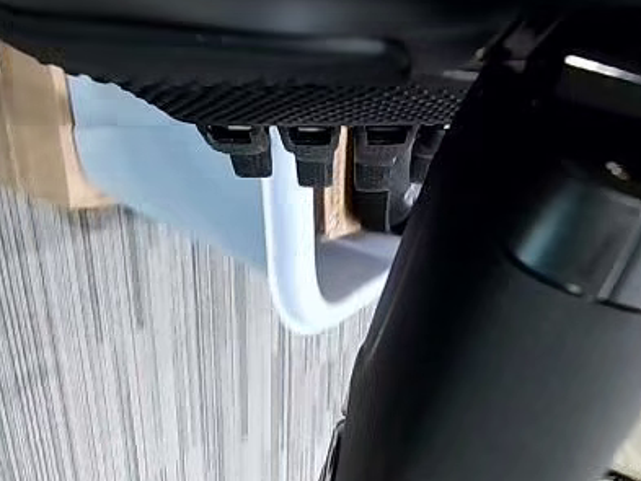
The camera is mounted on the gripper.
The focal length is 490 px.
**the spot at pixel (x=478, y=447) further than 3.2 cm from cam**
Yes.

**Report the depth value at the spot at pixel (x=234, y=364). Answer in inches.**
43.3 in.

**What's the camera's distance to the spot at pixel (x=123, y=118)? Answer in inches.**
16.9 in.

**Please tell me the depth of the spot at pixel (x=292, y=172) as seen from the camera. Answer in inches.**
11.6 in.

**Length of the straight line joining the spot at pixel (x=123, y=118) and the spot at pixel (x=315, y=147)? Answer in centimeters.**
33.4 cm.

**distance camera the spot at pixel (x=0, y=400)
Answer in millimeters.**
712 mm.

